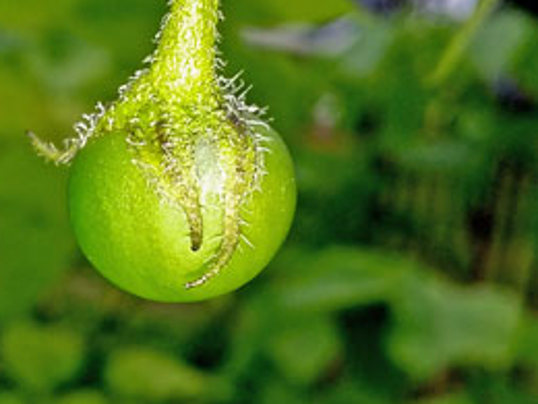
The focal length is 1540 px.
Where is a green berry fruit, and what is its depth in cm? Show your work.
Pixel: (164, 224)
Endpoints: (71, 216), (294, 210)
Apparent span = sqrt((294 - 71)**2 + (216 - 210)**2) = 223 px
Physical span ~ 1.2 cm
Depth = focal length * physical span / apparent span = 1540 * 1.2 / 223 = 8.3 cm
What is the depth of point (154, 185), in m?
0.080
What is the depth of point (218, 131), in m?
0.080
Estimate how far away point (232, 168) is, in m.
0.080
